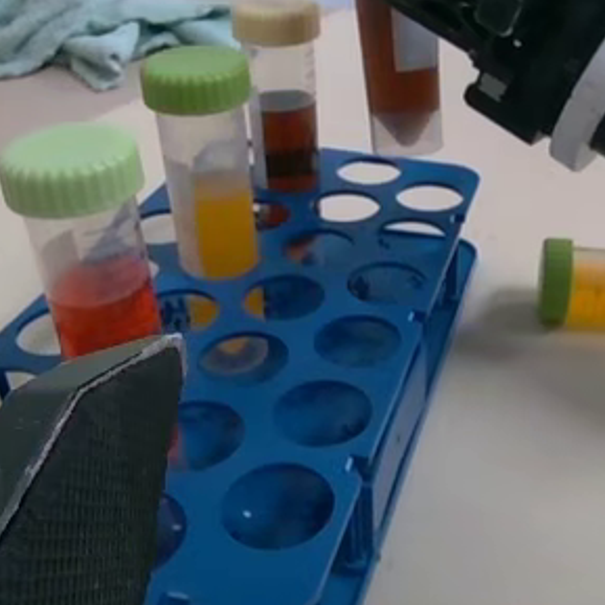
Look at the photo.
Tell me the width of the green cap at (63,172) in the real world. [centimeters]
around 3.2 cm
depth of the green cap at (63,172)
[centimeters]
around 19.2 cm
